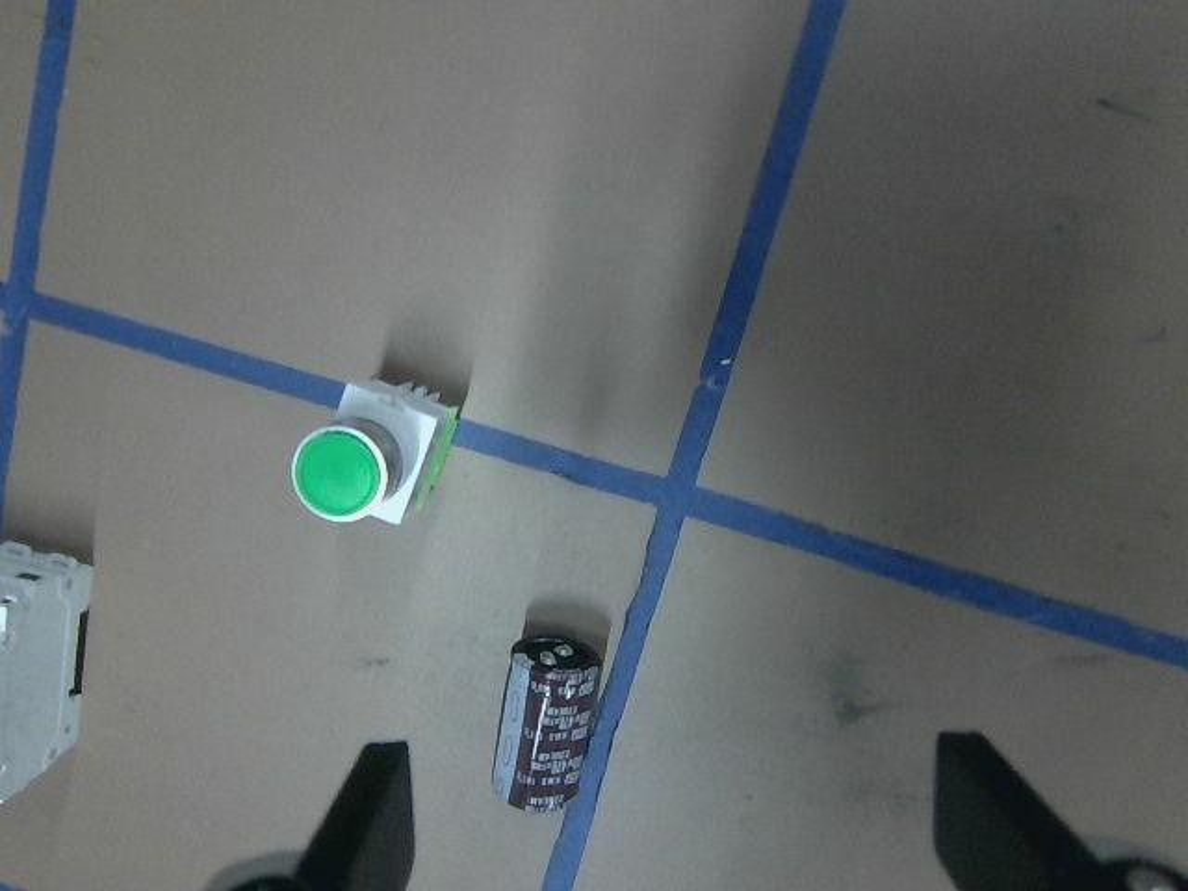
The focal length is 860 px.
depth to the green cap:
23.8 centimeters
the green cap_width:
2.4 centimeters
